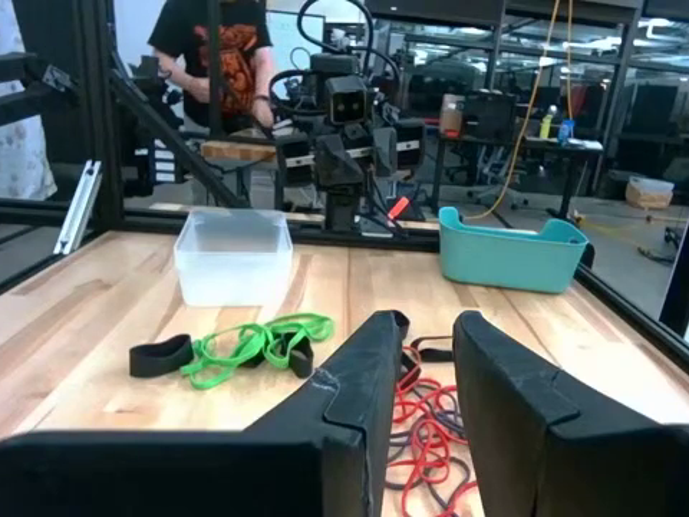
(1) Need the farther of the surface at <231, 30> and the surface at <300, 109> from the camera. Answer in JSON.
Solution: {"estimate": "surface at <231, 30>"}
(2) What is the depth value of the surface at <25, 332>? [meters] Answer in JSON.
Solution: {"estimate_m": 0.458}
(3) The surface at <518, 109> or the surface at <243, 246>: which one is farther away from the camera? Answer in JSON.
Solution: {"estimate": "surface at <518, 109>"}
(4) I'd like the distance from the camera to the surface at <53, 428>. [meters] Answer in JSON.
Solution: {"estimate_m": 0.340}
(5) Work out how far the surface at <305, 273> is from the camera's viewpoint. [meters] Answer in JSON.
Solution: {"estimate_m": 0.645}
(6) Estimate the distance that separates the surface at <305, 273> and the surface at <300, 109>. [meters] Answer in JSON.
Solution: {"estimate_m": 0.215}
(7) Could you work out the distance between the surface at <25, 332> and the surface at <243, 246>? [meters] Answer in JSON.
Solution: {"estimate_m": 0.293}
